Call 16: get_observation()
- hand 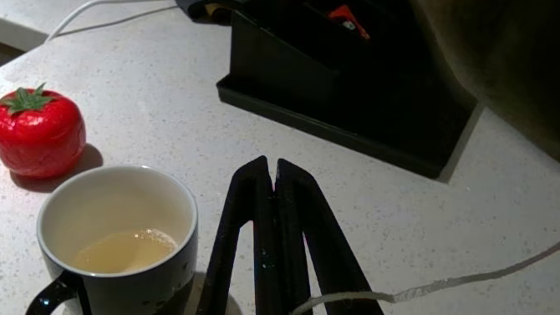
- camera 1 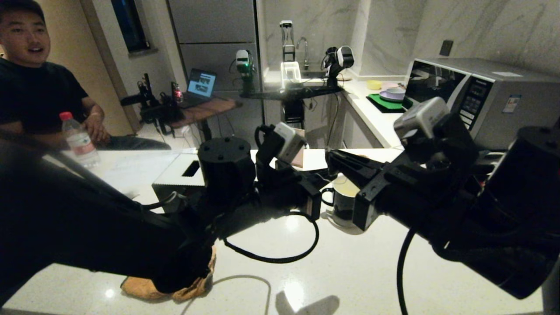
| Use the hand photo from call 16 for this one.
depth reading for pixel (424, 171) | 51 centimeters. |
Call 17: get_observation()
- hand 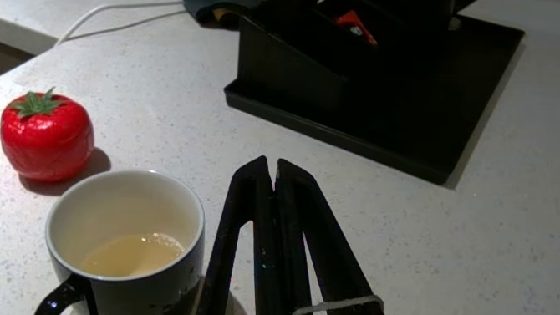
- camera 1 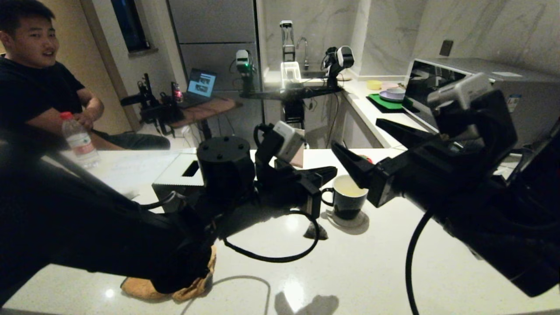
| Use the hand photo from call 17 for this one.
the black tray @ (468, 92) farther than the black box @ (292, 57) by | 10 centimeters. |
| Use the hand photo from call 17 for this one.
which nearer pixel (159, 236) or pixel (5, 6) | Pixel (159, 236). |
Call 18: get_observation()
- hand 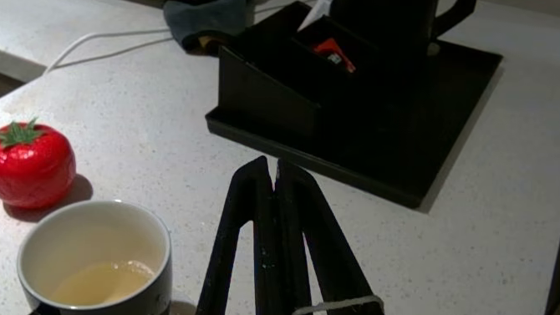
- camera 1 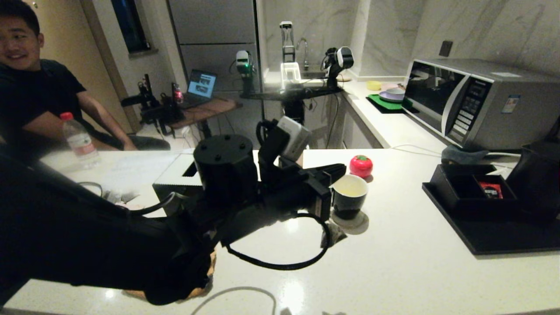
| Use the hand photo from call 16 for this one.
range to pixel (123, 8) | 73 centimeters. |
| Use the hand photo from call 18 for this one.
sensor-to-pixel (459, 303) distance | 43 centimeters. |
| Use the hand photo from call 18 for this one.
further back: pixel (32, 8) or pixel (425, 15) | Pixel (32, 8). |
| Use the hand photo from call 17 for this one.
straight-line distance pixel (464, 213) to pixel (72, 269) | 34 centimeters. |
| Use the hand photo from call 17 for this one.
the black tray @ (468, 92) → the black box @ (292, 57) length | 22 centimeters. |
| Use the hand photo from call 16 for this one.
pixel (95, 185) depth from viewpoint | 33 centimeters. |
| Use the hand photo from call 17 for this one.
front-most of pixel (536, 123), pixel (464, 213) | Pixel (464, 213). |
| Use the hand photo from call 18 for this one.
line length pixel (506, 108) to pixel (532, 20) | 31 centimeters. |
